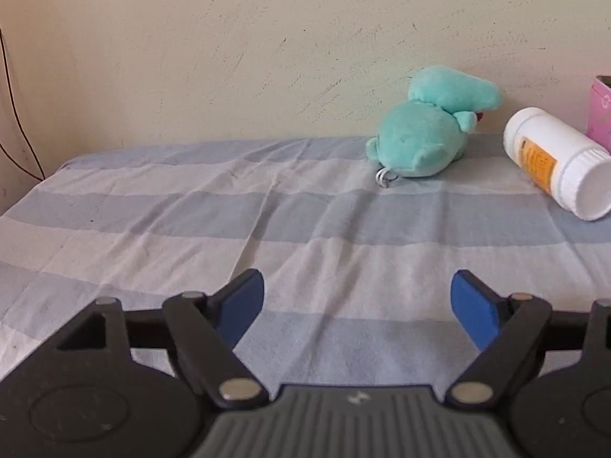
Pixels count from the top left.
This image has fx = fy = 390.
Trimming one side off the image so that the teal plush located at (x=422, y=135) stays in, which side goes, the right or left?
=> Left.
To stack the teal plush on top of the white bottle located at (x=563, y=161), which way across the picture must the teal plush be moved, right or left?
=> Right.
